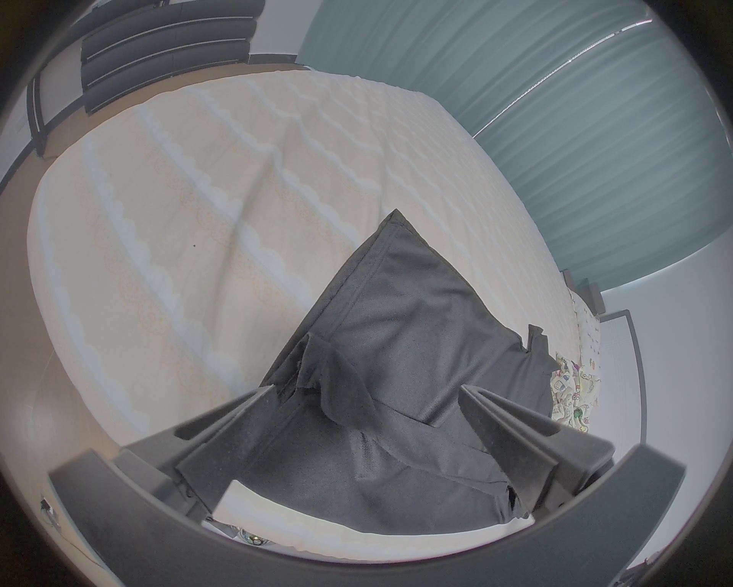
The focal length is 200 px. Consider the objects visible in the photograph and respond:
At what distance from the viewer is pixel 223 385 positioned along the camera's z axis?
10.3 cm

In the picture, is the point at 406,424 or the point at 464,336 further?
the point at 464,336

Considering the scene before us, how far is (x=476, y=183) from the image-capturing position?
46.9cm

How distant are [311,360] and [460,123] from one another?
5.378ft

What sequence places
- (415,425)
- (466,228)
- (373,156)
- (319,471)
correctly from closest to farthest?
(319,471) < (415,425) < (373,156) < (466,228)

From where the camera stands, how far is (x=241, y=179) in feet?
0.479

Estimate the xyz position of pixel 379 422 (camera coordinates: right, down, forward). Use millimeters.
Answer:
(11, 99, 137)

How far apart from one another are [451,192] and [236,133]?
0.365 meters

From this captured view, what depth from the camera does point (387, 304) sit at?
17.8cm

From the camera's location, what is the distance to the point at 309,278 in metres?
0.156

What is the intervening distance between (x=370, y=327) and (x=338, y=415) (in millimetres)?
72

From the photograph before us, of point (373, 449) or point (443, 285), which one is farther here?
point (443, 285)

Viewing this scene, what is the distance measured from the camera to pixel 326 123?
0.237 metres

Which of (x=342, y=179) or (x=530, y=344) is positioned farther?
(x=530, y=344)

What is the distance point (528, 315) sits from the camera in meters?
0.399

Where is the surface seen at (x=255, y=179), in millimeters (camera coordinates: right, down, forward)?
(-100, -104, 151)

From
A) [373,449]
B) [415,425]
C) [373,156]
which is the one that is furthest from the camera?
[373,156]

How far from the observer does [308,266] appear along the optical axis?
0.519ft

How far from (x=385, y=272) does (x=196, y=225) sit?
0.166 m

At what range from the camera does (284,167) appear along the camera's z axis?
176 millimetres

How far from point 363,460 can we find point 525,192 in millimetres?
1715

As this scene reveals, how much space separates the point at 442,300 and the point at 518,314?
0.277 m

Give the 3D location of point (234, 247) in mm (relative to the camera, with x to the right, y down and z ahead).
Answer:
(-97, -35, 129)
